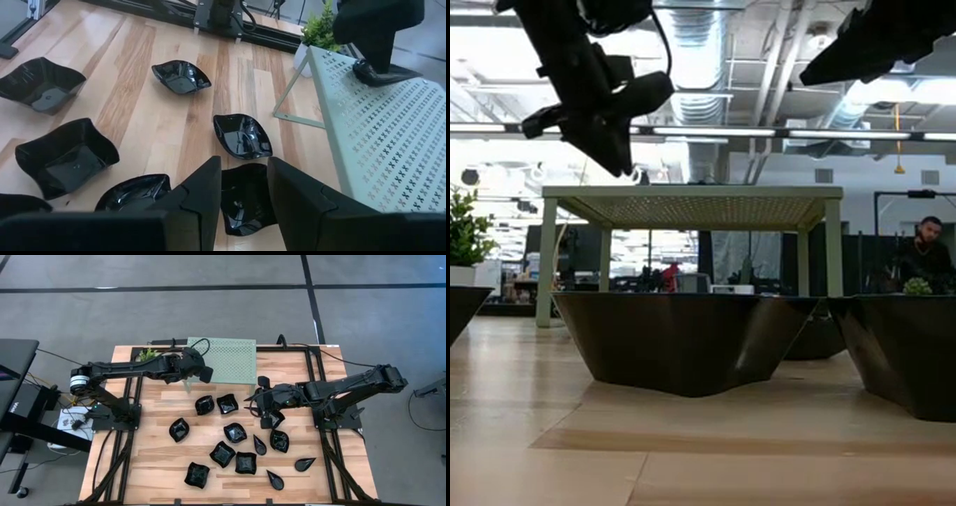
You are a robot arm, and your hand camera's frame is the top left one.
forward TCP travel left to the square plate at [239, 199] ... 159 mm.
